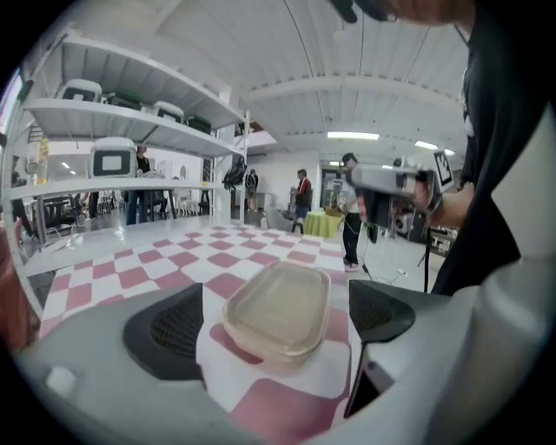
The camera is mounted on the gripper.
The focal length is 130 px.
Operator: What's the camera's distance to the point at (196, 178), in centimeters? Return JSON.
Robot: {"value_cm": 362.3}
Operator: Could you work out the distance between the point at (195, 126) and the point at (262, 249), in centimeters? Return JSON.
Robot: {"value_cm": 135.5}
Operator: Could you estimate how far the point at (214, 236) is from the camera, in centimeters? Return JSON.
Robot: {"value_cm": 52.0}
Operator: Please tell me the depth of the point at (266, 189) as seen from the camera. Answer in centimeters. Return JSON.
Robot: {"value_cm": 574.2}
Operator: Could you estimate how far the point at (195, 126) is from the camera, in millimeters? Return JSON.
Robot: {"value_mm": 969}
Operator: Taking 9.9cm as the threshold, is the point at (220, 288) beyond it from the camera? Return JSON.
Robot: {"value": true}
